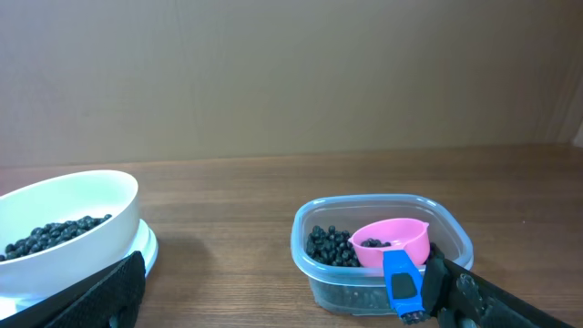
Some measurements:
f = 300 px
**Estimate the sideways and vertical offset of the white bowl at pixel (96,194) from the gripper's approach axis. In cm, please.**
25.1 centimetres left, 12.3 centimetres down

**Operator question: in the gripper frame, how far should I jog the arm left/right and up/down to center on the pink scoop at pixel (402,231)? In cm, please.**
12.2 centimetres right, 12.9 centimetres down

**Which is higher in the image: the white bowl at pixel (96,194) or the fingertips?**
the white bowl at pixel (96,194)

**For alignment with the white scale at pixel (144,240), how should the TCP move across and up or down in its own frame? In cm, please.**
17.1 centimetres left, 15.5 centimetres down

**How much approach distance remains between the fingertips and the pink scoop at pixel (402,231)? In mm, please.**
190 millimetres

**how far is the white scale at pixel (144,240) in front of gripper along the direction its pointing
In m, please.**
0.203 metres

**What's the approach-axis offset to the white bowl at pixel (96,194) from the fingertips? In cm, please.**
25.5 centimetres

